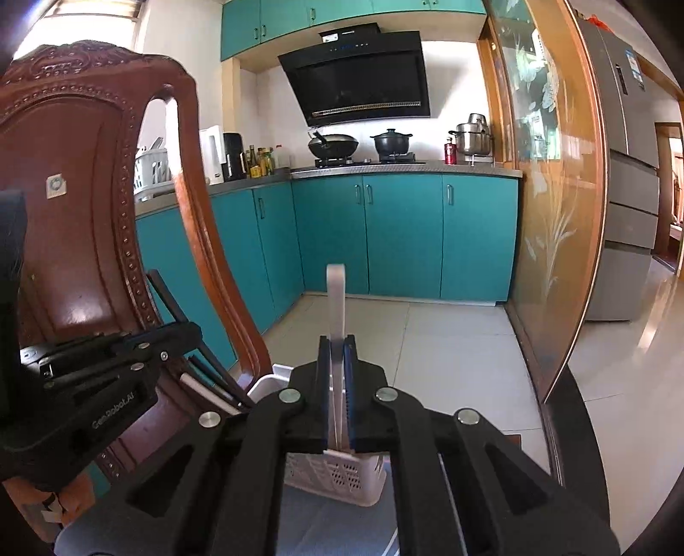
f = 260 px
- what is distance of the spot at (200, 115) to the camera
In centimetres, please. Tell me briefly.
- 126 cm, roughly.
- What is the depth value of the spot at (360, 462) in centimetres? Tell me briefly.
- Depth: 17 cm.
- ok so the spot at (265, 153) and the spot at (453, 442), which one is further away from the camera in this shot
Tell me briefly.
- Looks like the spot at (265, 153).
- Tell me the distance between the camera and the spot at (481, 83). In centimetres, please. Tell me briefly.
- Roughly 125 cm from the viewpoint.
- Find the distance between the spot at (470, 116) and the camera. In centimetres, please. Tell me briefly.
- Maybe 130 cm.
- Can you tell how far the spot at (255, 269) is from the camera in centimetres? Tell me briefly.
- It's roughly 120 cm from the lens.
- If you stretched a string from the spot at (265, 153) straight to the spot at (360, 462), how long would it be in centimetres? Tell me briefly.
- approx 206 cm
